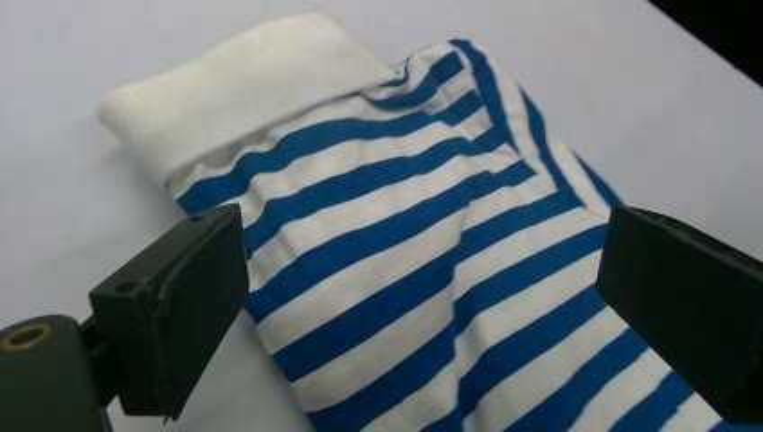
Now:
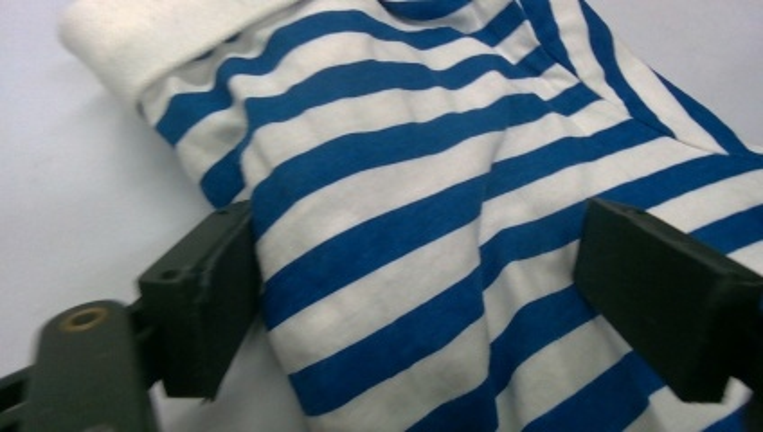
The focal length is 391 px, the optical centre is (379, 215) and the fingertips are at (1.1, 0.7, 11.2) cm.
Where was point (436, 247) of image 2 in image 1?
[418, 312]
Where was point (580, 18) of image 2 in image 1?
[522, 107]
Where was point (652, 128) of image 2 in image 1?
[572, 199]
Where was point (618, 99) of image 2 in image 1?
[548, 175]
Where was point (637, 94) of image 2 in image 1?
[561, 170]
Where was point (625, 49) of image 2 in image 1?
[553, 132]
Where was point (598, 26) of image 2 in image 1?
[534, 113]
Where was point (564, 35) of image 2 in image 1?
[510, 120]
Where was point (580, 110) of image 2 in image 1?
[522, 183]
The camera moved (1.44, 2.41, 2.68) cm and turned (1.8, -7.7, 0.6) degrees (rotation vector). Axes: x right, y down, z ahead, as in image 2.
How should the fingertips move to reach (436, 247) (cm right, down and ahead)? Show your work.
Match in image 1: (418, 312)
Lens distortion: small
Corrected for the turn = (418, 312) rotated by (-1.8, 7.7, -0.6) degrees = (474, 327)
Disparity in y = 327 - 247 = 80 px
Pixels from centre = 327 - 215 = 112 px
Depth = (focal length × move down - pixels from centre × move ahead) / disparity = (391 × 2.41 - 112 × 2.68) / 80 = (942.31 - 300.16) / 80 = 642.15 / 80 = 8.0 cm
Right of the camera = (x - centre x) × depth / focal length = (436 - 379) × 8.0 / 391 = 1.2 cm
Down from the camera = (y - centre y) × depth / focal length = (247 - 215) × 8.0 / 391 = 0.7 cm
Offset = (right, down, depth) - fingertips = (1.2, 0.7, 8.0) - (1.1, 0.7, 11.2) = (0.1, 0.0, -3.2) cm
If I closed now, would that point be between the fingertips? maybe
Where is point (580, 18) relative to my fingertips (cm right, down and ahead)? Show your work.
Match in image 1: (522, 107)
Lens distortion: small
Corrected for the turn = (522, 107) rotated by (-1.8, 7.7, -0.6) degrees = (582, 112)
Disparity in y = 112 - 18 = 94 px
Pixels from centre = 112 - 215 = -103 px
Depth = (focal length × move down - pixels from centre × move ahead) / disparity = (391 × 2.41 - (-103) × 2.68) / 94 = (942.31 - (-276.04)) / 94 = 1218.35 / 94 = 13.0 cm
Right of the camera = (x - centre x) × depth / focal length = (580 - 379) × 13.0 / 391 = 6.7 cm
Down from the camera = (y - centre y) × depth / focal length = (18 - 215) × 13.0 / 391 = -6.5 cm
Offset = (right, down, depth) - fingertips = (6.7, -6.5, 13.0) - (1.1, 0.7, 11.2) = (5.6, -7.2, 1.8) cm
If I closed now, would that point be between the fingertips? no
